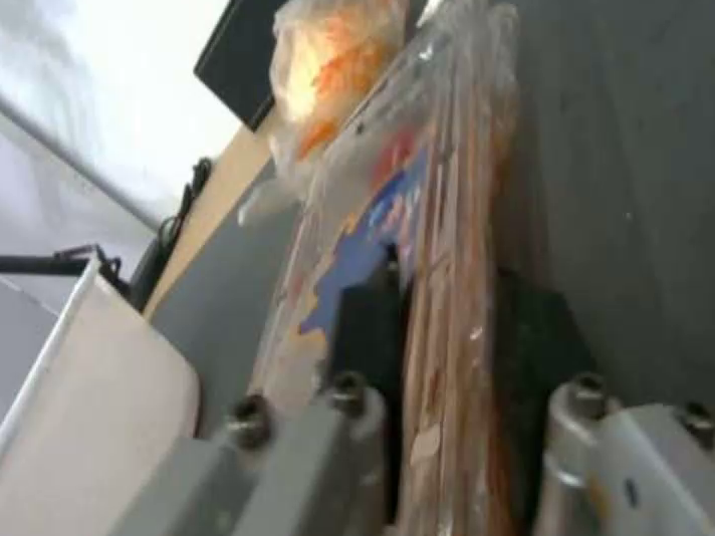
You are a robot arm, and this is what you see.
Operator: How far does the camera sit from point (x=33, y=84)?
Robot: 888 mm
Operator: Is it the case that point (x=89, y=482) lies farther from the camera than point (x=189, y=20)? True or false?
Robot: false
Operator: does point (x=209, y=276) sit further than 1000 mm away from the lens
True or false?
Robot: false
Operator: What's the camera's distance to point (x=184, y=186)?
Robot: 955 mm
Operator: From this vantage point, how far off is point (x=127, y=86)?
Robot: 845 mm
